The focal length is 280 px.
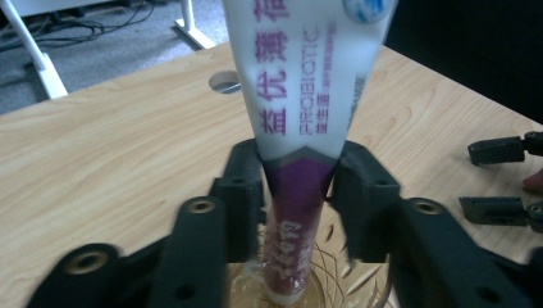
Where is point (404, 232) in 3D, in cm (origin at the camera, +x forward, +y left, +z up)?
(6.9, -3.3, -1.9)

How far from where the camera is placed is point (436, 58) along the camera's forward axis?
1.07m

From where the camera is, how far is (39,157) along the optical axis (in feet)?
0.81

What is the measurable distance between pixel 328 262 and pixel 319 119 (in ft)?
0.50

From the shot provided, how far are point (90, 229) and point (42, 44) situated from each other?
171.2 centimetres

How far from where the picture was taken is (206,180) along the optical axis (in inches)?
9.59

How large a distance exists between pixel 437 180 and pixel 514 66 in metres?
0.95

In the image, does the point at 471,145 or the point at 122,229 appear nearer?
the point at 122,229

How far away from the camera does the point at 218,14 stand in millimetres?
1782

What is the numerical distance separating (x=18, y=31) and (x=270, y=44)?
153.7cm

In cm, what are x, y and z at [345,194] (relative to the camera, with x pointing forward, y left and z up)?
(9.2, -2.4, -1.3)

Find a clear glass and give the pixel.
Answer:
(333, 272)

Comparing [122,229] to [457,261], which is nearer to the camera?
[457,261]

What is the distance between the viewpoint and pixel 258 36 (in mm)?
68

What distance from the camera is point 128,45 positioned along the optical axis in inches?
58.07

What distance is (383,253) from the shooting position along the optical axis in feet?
0.27

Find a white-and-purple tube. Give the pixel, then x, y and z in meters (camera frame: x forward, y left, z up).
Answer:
(301, 96), at (0.078, -0.008, 0.016)

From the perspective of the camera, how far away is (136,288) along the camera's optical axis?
64 mm

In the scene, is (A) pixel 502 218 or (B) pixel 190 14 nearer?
(A) pixel 502 218
